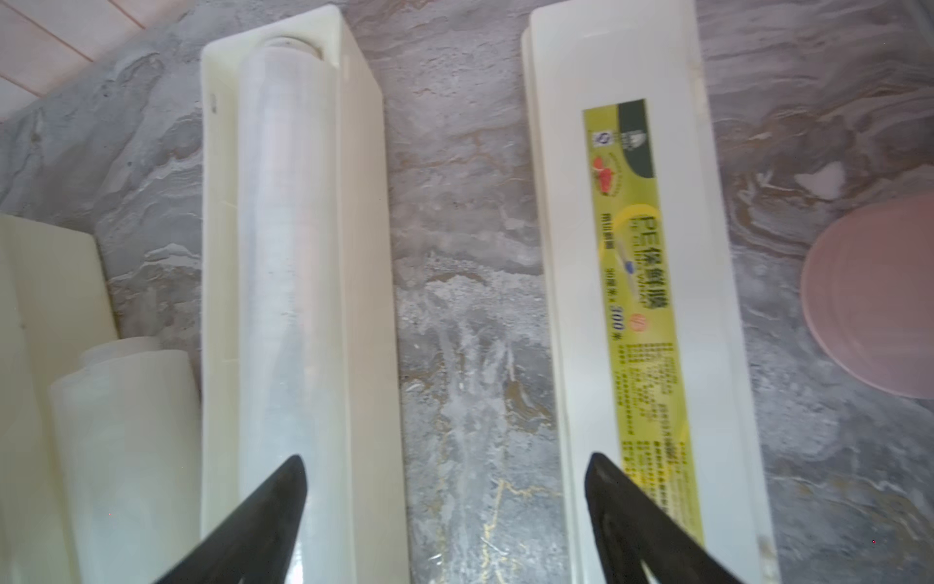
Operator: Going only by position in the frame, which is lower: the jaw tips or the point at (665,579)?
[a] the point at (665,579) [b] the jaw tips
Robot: [a] the point at (665,579)
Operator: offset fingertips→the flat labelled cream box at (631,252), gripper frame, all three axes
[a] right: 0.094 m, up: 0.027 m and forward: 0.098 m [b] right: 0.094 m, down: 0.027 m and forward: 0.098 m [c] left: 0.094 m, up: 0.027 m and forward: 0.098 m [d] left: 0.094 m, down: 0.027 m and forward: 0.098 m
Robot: [a] right: 0.094 m, up: 0.027 m and forward: 0.098 m
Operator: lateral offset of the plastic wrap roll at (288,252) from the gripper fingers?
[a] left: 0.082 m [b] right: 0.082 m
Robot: [a] left: 0.082 m
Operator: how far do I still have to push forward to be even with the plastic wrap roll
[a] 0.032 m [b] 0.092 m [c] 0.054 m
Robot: [b] 0.092 m
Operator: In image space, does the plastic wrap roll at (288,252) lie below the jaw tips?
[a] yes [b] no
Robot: [b] no
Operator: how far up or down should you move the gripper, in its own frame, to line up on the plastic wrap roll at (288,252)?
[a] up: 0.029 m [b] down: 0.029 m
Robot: [a] up: 0.029 m
